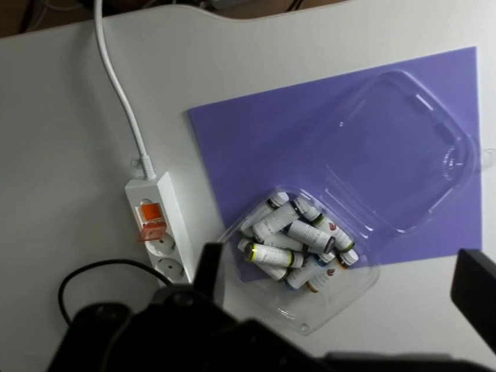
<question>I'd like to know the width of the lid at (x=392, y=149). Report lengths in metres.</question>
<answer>Something like 0.175 m.</answer>
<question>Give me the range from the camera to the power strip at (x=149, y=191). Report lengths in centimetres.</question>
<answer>Roughly 53.2 cm from the viewpoint.</answer>
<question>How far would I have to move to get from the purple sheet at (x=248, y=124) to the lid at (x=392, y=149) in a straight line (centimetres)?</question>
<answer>I get 17.8 cm.</answer>
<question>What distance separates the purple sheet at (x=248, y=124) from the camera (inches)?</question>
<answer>20.5 in, roughly.</answer>
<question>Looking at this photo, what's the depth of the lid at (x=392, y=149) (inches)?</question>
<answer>The lid at (x=392, y=149) sits about 20.3 in away.</answer>
